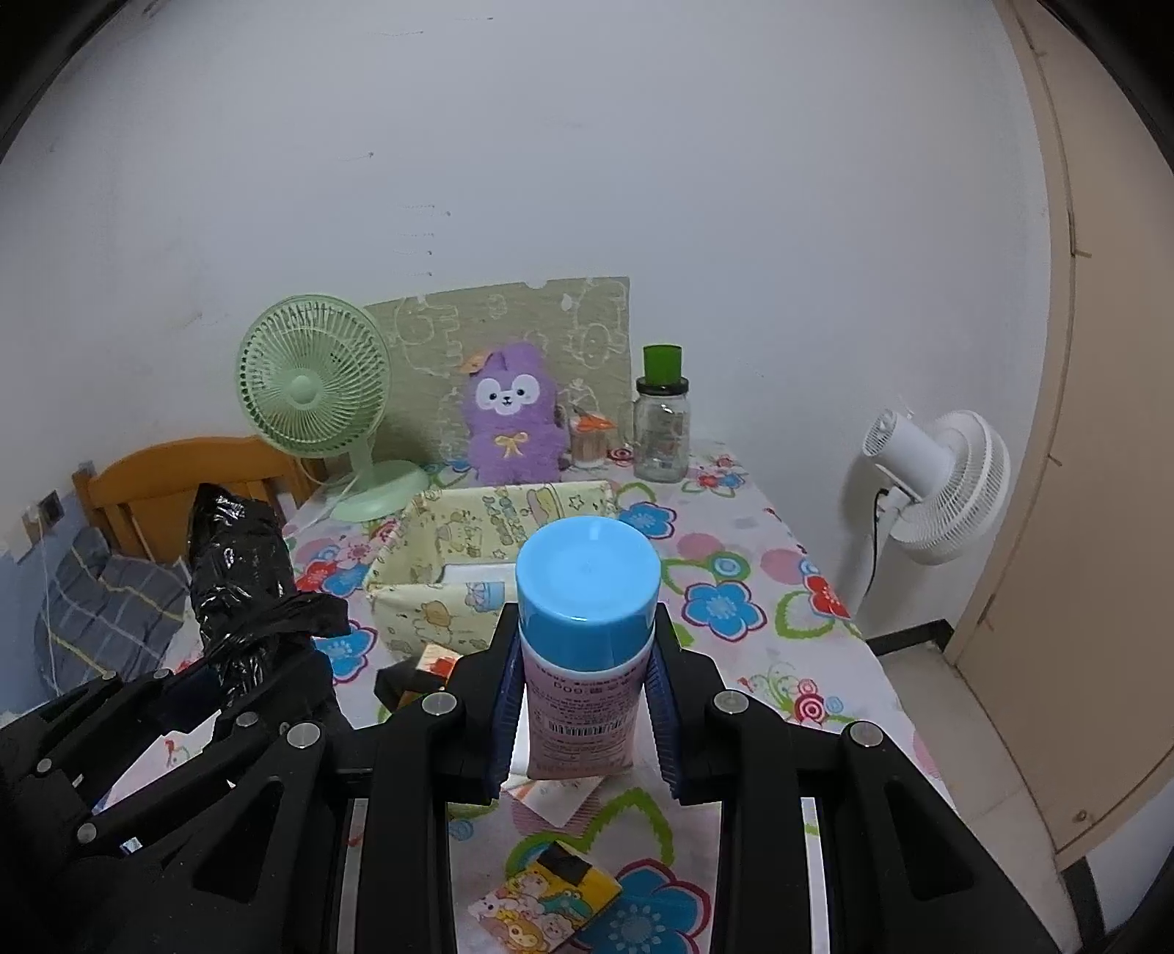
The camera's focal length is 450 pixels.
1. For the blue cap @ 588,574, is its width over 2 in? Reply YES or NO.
NO
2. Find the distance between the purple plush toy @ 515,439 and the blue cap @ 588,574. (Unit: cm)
54.5 cm
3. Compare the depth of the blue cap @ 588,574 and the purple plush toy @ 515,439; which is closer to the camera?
the blue cap
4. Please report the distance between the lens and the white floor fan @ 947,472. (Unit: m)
0.575 m
